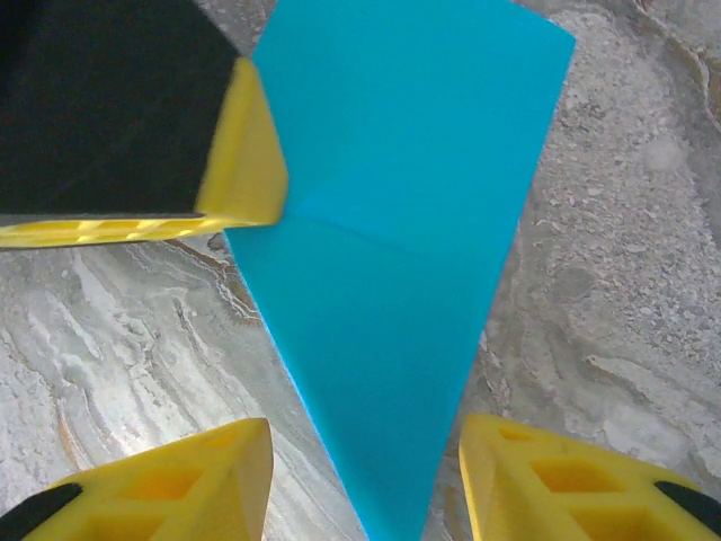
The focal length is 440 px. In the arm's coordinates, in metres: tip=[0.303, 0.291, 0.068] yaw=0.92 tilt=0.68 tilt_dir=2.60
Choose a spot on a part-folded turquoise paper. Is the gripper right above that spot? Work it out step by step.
Part-folded turquoise paper: at (411, 107)
Going straight down, the gripper lands at: (377, 421)
Error right in the image ≈ 0.015 m
Error up in the image ≈ 0.099 m
Image right, in the arm's axes = (cos(yaw), sin(yaw)) = (cos(0.92), sin(0.92)) = (0.606, 0.796)
Image up, in the arm's axes = (-sin(yaw), cos(yaw)) = (-0.796, 0.606)
Move = error right × image right + error up × image up = 0.015 × (0.606, 0.796) + 0.099 × (-0.796, 0.606) = (-0.070, 0.072) m
Target = tip + move = (0.303, 0.291) + (-0.070, 0.072) = (0.233, 0.363) m
Distance to move = √((-0.070)² + 0.072²) = 0.100 m
Lined up (within 0.02 m)? 0.100 ≥ 0.02, so no
